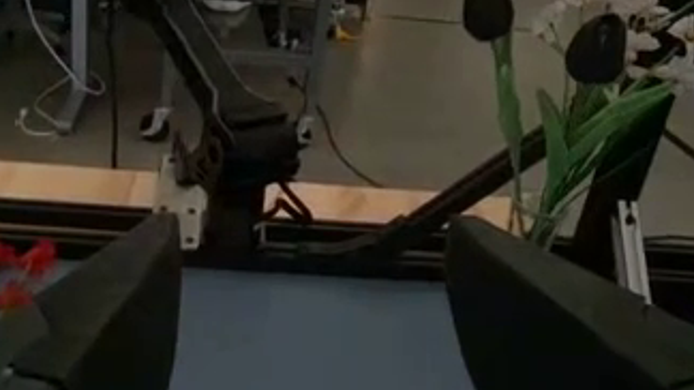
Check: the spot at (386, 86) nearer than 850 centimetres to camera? yep
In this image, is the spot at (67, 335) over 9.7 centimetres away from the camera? nope
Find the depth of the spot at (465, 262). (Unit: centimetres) Measured from the camera, the spot at (465, 262) is 10.3 centimetres away.
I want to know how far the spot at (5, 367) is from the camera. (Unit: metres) The spot at (5, 367) sits 0.059 metres from the camera.
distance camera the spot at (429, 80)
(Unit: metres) The range from the camera to the spot at (429, 80) is 3.732 metres.
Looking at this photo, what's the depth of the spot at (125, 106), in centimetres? The spot at (125, 106) appears at a camera distance of 303.5 centimetres.
